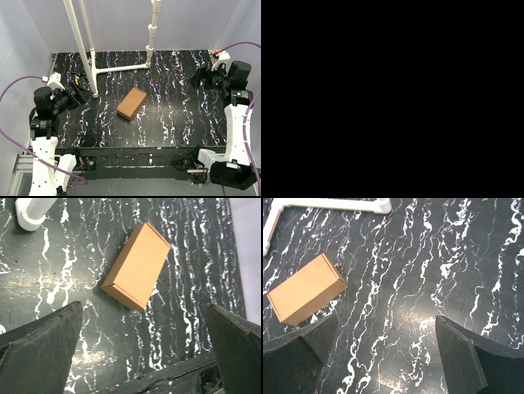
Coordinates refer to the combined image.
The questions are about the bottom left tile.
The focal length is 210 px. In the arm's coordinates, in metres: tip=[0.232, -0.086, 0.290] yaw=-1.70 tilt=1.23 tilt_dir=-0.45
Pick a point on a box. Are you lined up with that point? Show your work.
Box: pixel (137, 265)
Spot straight below the gripper: (37, 318)
Offset right in the image ≈ 0.170 m
Offset up in the image ≈ 0.116 m
Image right, in the arm's axes = (cos(yaw), sin(yaw)) = (cos(-1.70), sin(-1.70)) = (-0.129, -0.992)
Image up, in the arm's axes = (-sin(yaw), cos(yaw)) = (0.992, -0.129)
Move = offset right · image right + offset up · image up = 0.170 · (-0.129, -0.992) + 0.116 · (0.992, -0.129) = (0.093, -0.184) m
New position = tip + move = (0.232, -0.086) + (0.093, -0.184) = (0.325, -0.270) m
Length of the move = √(0.093² + (-0.184)²) = 0.206 m
Lined up (within 0.02 m)? 0.206 ≥ 0.02, so no
